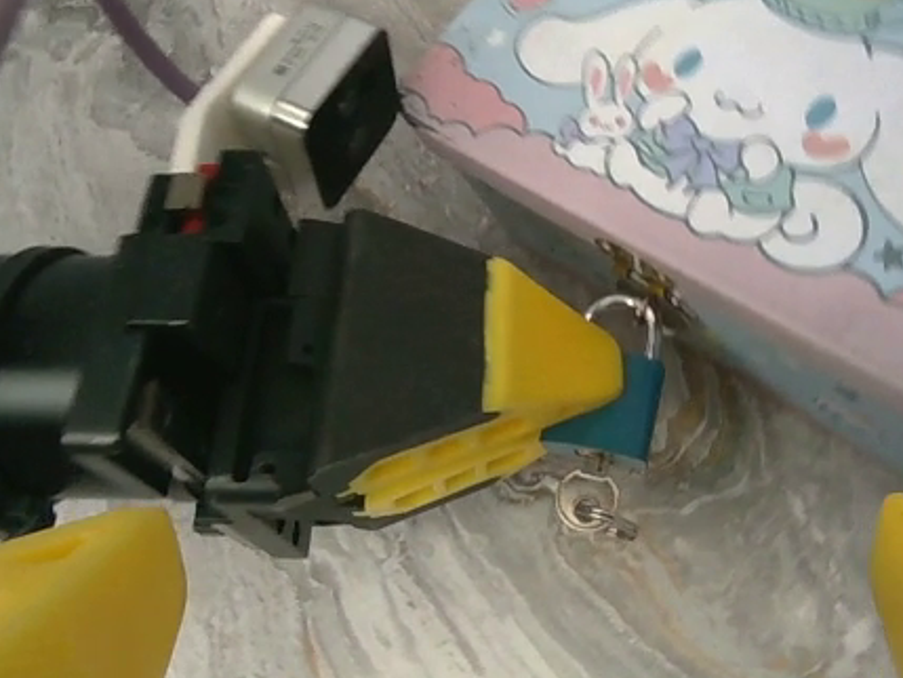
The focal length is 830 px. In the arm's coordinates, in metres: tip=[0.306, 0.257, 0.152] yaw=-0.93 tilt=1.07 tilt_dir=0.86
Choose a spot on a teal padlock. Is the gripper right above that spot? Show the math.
Teal padlock: pixel (621, 401)
Spot straight below the gripper: (734, 661)
Error right in the picture: about -0.009 m
Error up in the picture: about 0.049 m
Picture right, in the arm's axes = (cos(yaw), sin(yaw)) = (cos(-0.93), sin(-0.93)) = (0.598, -0.802)
Picture up, in the arm's axes = (-sin(yaw), cos(yaw)) = (0.802, 0.598)
Move = error right * picture right + error up * picture up = -0.009 * (0.598, -0.802) + 0.049 * (0.802, 0.598) = (0.034, 0.037) m
Target = tip + move = (0.306, 0.257) + (0.034, 0.037) = (0.340, 0.294) m
Length of the move = sqrt(0.034^2 + 0.037^2) = 0.050 m
Lined up (within 0.02 m)? 0.050 >= 0.02, so no
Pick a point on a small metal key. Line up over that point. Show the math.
Small metal key: pixel (588, 508)
Spot straight below the gripper: (734, 661)
Error right in the picture: about -0.035 m
Error up in the picture: about 0.041 m
Picture right, in the arm's axes = (cos(yaw), sin(yaw)) = (cos(-0.93), sin(-0.93)) = (0.598, -0.802)
Picture up, in the arm's axes = (-sin(yaw), cos(yaw)) = (0.802, 0.598)
Move = error right * picture right + error up * picture up = -0.035 * (0.598, -0.802) + 0.041 * (0.802, 0.598) = (0.012, 0.053) m
Target = tip + move = (0.306, 0.257) + (0.012, 0.053) = (0.318, 0.310) m
Length of the move = sqrt(0.012^2 + 0.053^2) = 0.054 m
Lined up before moving (within 0.02 m)? 0.054 >= 0.02, so no
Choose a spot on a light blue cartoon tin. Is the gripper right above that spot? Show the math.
Light blue cartoon tin: pixel (830, 125)
Spot straight below the gripper: (734, 661)
Error right in the picture: about 0.048 m
Error up in the picture: about 0.091 m
Picture right, in the arm's axes = (cos(yaw), sin(yaw)) = (cos(-0.93), sin(-0.93)) = (0.598, -0.802)
Picture up, in the arm's axes = (-sin(yaw), cos(yaw)) = (0.802, 0.598)
Move = error right * picture right + error up * picture up = 0.048 * (0.598, -0.802) + 0.091 * (0.802, 0.598) = (0.102, 0.016) m
Target = tip + move = (0.306, 0.257) + (0.102, 0.016) = (0.408, 0.273) m
Length of the move = sqrt(0.102^2 + 0.016^2) = 0.103 m
Lined up (within 0.02 m)? 0.103 >= 0.02, so no
